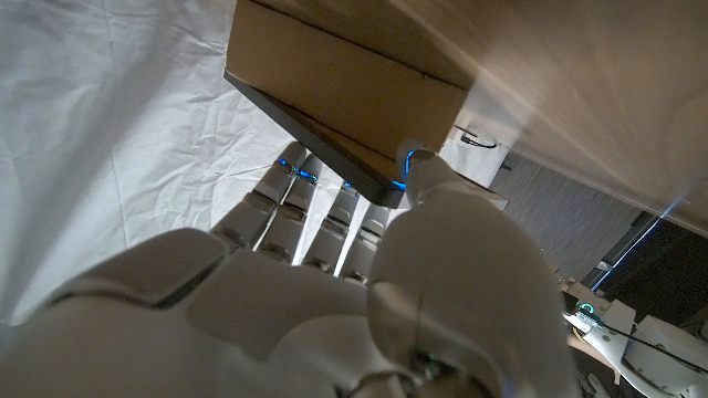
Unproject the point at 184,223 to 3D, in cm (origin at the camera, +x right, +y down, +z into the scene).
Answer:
(-49.0, 5.2, 72.7)

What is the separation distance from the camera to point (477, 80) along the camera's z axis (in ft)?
0.434

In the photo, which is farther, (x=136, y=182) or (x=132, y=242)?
(x=132, y=242)

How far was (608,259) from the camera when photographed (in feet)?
4.758

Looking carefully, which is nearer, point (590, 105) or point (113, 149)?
point (590, 105)

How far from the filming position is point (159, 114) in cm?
56.1

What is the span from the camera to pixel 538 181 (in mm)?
1820

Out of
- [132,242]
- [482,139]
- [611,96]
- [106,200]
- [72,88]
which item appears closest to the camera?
[611,96]

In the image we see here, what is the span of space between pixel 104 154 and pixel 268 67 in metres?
0.600

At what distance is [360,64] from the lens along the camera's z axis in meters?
0.177

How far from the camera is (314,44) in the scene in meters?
0.196

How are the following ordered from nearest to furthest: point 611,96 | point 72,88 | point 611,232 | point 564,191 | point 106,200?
point 611,96, point 72,88, point 106,200, point 611,232, point 564,191

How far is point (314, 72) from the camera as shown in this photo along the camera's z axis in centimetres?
19.8

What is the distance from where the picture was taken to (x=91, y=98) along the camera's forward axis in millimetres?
529

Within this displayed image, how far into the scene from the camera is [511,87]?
4.68 inches

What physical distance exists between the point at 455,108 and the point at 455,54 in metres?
0.058

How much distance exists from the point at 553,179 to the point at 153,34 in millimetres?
2239

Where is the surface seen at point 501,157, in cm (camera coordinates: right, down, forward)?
(69.8, -20.1, 112.3)

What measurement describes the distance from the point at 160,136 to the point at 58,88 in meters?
0.182

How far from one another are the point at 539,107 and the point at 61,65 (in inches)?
31.15

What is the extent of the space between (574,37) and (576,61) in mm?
14

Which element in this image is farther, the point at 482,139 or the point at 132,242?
the point at 482,139

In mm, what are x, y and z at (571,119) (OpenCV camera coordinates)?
(114, -40, 126)
